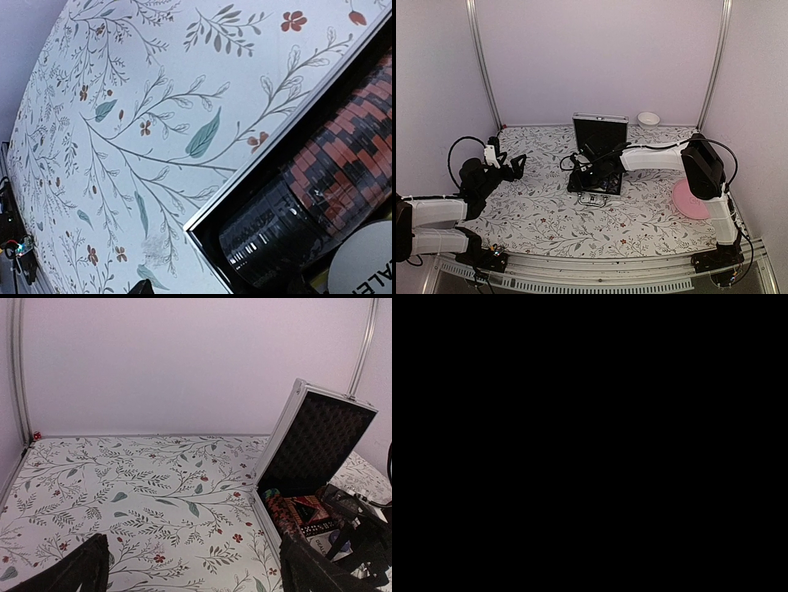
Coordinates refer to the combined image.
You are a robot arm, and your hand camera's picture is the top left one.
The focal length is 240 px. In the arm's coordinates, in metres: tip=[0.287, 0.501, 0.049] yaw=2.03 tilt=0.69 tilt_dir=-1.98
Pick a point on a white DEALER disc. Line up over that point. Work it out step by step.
White DEALER disc: at (382, 271)
Where the gripper would land: (226, 286)
Gap right in the image ≈ 0.065 m
Gap up in the image ≈ 0.010 m
Image right, in the arm's axes = (cos(yaw), sin(yaw)) = (cos(2.03), sin(2.03)) = (-0.443, 0.896)
Image up, in the arm's axes = (-sin(yaw), cos(yaw)) = (-0.896, -0.443)
Move = gap right * image right + gap up * image up = 0.065 * (-0.443, 0.896) + 0.010 * (-0.896, -0.443) = (-0.038, 0.054) m
Target = tip + move = (0.287, 0.501) + (-0.038, 0.054) = (0.249, 0.555) m
Length of the move = sqrt((-0.038)^2 + 0.054^2) = 0.066 m
Lined up before moving (within 0.02 m)? 0.066 >= 0.02, so no
